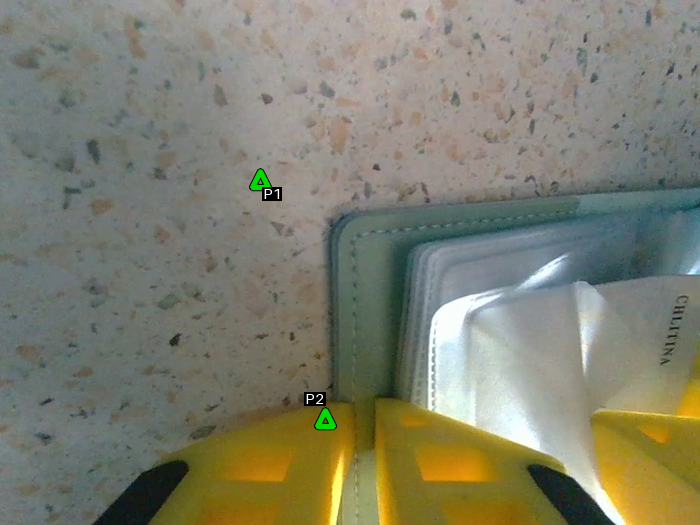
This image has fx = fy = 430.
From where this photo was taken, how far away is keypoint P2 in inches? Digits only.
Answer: 3.1
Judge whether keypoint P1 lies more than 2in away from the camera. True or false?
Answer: True.
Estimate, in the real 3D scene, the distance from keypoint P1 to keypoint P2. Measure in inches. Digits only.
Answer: 1.7
